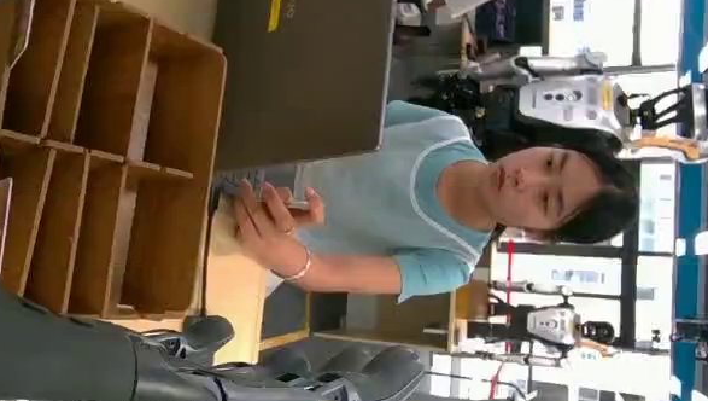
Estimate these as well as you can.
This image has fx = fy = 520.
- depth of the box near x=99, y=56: 350 millimeters
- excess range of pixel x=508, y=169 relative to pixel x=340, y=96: 454 millimeters
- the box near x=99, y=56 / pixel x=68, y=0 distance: 49 millimeters
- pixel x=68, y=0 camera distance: 307 millimeters
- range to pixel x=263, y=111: 508 millimeters
